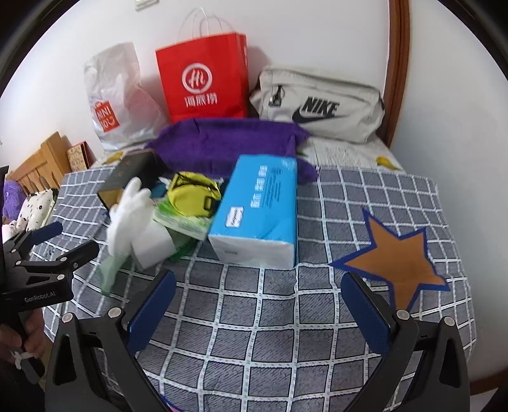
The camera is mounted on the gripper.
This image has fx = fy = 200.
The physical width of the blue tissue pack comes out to 8.6 cm.
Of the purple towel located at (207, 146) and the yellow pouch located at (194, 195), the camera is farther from the purple towel.
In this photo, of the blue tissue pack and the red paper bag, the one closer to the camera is the blue tissue pack.
